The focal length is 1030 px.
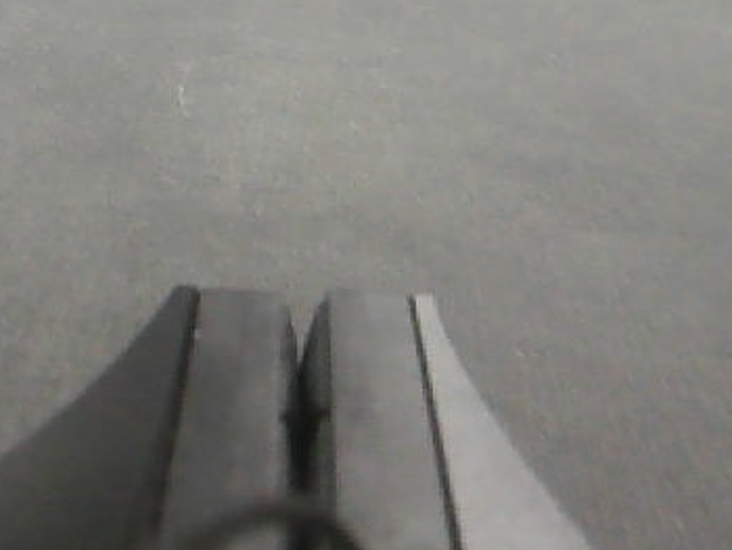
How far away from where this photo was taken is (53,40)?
0.49 metres

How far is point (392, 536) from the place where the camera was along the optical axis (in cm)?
8.1

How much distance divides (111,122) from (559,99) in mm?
220

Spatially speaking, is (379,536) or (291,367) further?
(291,367)

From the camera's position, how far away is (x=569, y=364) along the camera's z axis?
33.4 cm

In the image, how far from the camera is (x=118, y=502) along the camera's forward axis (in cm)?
7.6

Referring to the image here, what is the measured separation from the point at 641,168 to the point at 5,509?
0.41m

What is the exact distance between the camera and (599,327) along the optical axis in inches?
13.92

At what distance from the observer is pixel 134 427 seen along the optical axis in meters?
0.09

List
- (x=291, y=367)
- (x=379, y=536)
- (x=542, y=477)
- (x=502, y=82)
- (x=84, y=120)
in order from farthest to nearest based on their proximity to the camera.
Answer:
(x=502, y=82) → (x=84, y=120) → (x=542, y=477) → (x=291, y=367) → (x=379, y=536)

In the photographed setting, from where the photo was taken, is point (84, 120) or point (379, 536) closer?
point (379, 536)

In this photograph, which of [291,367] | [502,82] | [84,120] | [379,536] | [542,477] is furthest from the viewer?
[502,82]

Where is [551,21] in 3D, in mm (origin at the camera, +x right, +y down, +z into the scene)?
(109, -148, 603)

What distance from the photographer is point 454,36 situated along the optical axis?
565 mm

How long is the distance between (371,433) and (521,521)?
1.6 cm

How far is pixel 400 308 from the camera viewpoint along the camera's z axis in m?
0.12

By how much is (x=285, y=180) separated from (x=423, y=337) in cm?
29.7

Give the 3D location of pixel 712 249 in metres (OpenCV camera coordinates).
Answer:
(0.130, -0.011, 0.407)

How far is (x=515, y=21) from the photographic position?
0.59 metres

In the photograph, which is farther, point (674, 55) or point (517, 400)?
point (674, 55)

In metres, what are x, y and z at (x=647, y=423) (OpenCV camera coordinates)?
(0.081, 0.042, 0.316)

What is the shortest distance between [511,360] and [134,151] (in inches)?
6.76
